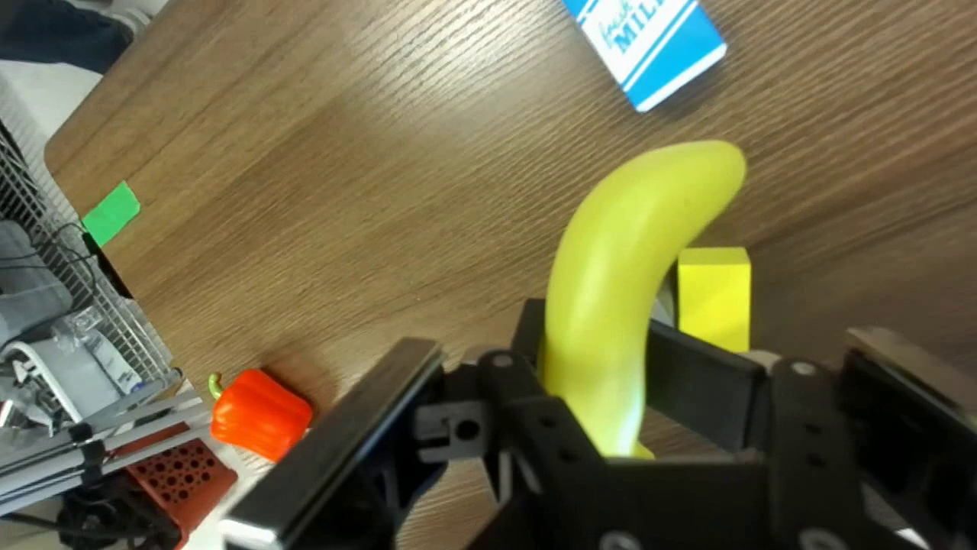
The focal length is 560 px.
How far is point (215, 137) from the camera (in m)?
0.36
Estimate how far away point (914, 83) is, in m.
0.23
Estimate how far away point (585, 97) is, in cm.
27.9
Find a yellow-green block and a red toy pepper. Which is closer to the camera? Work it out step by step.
Yellow-green block: at (714, 268), depth: about 25.0 cm
Red toy pepper: at (262, 415), depth: about 36.8 cm
Depths: 25.0 < 36.8
Answer: yellow-green block
